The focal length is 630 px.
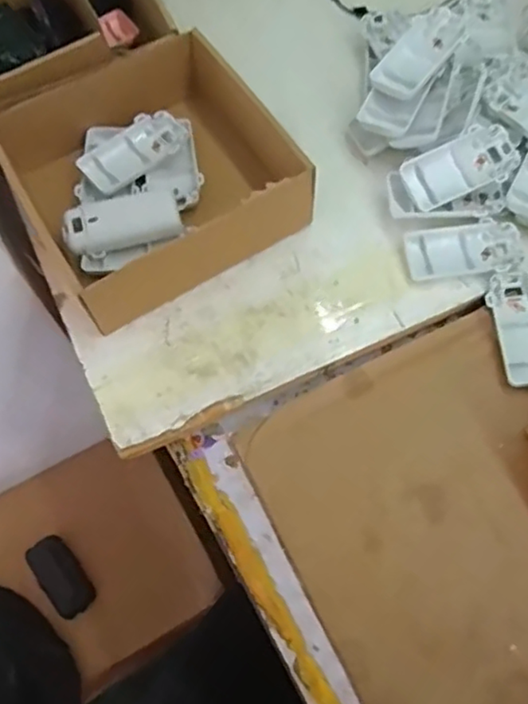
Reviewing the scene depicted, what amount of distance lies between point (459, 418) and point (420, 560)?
11.2 cm

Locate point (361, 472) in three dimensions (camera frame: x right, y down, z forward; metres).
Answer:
(0.073, 0.090, 0.466)

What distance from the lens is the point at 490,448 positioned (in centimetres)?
46.4

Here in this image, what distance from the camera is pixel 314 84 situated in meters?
0.614

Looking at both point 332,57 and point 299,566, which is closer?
point 299,566

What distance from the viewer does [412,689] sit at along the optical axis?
40.3 centimetres

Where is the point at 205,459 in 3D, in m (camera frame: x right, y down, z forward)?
(-0.046, 0.084, 0.487)

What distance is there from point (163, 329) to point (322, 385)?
5.28 inches

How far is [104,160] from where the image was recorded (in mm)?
549

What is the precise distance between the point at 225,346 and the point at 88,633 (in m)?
0.505

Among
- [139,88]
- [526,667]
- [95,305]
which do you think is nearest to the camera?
[526,667]

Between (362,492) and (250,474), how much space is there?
85 millimetres

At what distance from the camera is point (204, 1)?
0.664 metres

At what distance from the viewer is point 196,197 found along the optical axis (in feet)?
1.794

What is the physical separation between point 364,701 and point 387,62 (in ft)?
1.632

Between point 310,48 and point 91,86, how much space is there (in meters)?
0.219

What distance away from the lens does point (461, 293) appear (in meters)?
0.515

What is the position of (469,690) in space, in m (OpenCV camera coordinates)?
(0.133, 0.219, 0.397)

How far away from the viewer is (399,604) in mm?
427

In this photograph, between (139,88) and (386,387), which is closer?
(386,387)

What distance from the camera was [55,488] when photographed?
84.7 centimetres

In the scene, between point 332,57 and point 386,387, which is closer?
point 386,387

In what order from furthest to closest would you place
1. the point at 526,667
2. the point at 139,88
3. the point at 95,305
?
the point at 139,88
the point at 95,305
the point at 526,667
